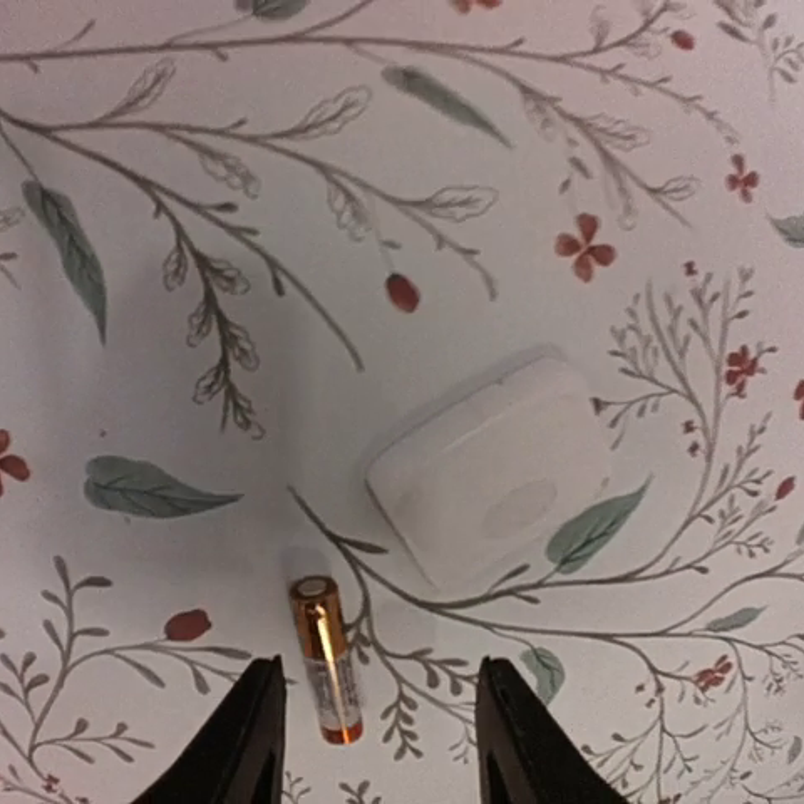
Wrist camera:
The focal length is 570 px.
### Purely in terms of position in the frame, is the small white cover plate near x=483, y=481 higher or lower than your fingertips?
higher

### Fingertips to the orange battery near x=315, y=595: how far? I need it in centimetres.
approx. 2.6 cm

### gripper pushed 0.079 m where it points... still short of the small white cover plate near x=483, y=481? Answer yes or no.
no

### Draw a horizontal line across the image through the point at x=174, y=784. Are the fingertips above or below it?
above

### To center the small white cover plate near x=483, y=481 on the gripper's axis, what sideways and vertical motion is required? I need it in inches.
right by 0.8 in, up by 0.8 in

